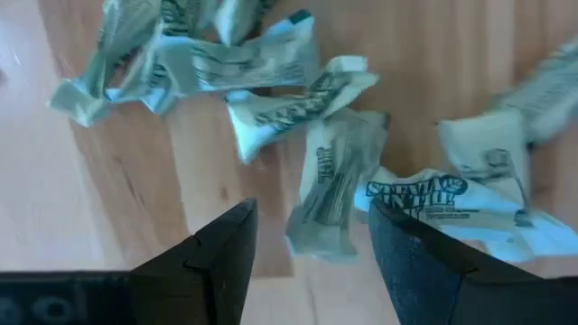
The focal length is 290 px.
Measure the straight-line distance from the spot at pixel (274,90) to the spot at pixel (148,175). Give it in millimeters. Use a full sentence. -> The spot at pixel (274,90) and the spot at pixel (148,175) sit about 66 mm from each other.
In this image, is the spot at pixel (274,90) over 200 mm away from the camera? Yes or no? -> No.
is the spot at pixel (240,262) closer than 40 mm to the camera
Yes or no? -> No.
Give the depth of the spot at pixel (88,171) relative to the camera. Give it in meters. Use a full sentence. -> The depth of the spot at pixel (88,171) is 0.128 m.
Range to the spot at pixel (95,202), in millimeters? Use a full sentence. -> Relative to the camera, the spot at pixel (95,202) sits at a depth of 130 mm.
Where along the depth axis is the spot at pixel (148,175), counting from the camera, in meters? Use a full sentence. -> In this image, the depth of the spot at pixel (148,175) is roughly 0.126 m.
